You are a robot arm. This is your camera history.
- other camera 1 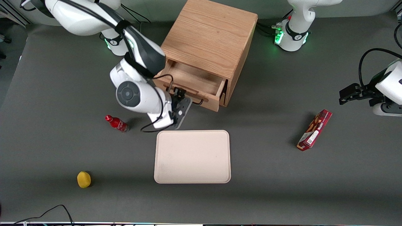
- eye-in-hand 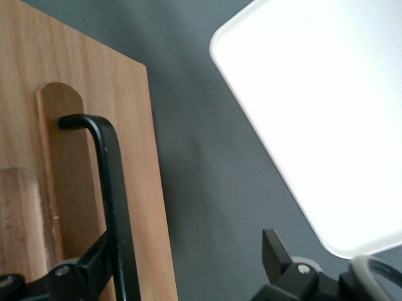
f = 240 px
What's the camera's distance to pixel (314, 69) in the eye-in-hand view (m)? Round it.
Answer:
The camera is 0.33 metres from pixel (314, 69) in the eye-in-hand view.
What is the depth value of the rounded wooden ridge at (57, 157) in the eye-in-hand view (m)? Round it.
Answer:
The depth is 0.14 metres.
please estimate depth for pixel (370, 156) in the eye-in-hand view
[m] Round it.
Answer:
That's 0.31 metres.
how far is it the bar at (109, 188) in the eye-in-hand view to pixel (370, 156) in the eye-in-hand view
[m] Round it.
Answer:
0.32 metres or so.
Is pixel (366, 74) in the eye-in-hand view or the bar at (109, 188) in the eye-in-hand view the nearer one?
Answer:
The bar at (109, 188) in the eye-in-hand view is closer.
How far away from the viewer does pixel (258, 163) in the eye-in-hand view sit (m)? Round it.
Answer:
It's roughly 0.36 metres from the lens.
